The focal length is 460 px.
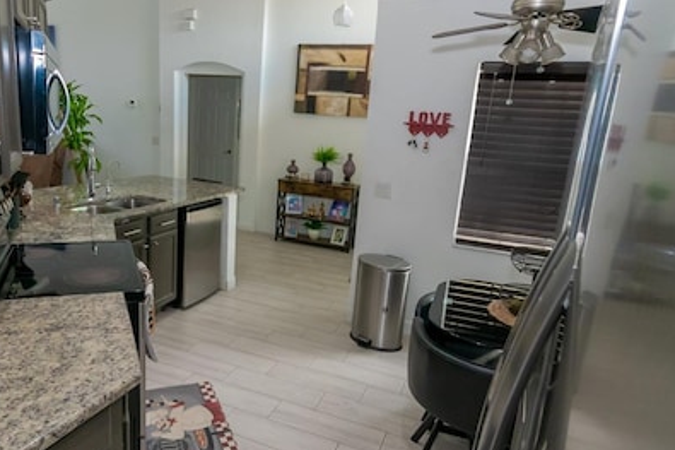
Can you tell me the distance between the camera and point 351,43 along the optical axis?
213 inches

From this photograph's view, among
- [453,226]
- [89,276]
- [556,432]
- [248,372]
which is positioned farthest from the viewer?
[453,226]

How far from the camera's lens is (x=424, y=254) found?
347 centimetres

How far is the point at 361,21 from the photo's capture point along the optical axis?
209 inches

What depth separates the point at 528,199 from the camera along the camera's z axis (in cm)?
329

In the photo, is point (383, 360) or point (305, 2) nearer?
point (383, 360)

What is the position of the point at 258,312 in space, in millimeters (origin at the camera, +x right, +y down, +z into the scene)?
(-662, 711, 3707)

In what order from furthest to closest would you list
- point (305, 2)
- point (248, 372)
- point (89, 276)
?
point (305, 2) → point (248, 372) → point (89, 276)

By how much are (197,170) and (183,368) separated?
13.0 ft

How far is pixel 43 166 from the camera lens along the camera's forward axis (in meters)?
5.49

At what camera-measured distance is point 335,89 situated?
5563 mm

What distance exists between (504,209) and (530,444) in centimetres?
267

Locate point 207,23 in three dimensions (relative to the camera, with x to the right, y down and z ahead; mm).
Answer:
(-1657, -2540, 5606)

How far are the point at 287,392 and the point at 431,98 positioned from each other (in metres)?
2.13

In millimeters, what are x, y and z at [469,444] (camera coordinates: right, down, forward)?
(633, 1092, 2433)

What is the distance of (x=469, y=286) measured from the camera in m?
2.61

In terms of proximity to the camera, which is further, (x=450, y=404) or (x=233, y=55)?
(x=233, y=55)

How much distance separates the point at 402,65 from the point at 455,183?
2.90ft

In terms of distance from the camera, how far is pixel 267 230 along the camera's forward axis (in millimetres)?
6176

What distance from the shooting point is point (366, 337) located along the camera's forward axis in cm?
335

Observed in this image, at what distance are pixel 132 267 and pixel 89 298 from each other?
35cm

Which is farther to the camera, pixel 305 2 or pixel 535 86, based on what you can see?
pixel 305 2

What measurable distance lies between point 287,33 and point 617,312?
222 inches
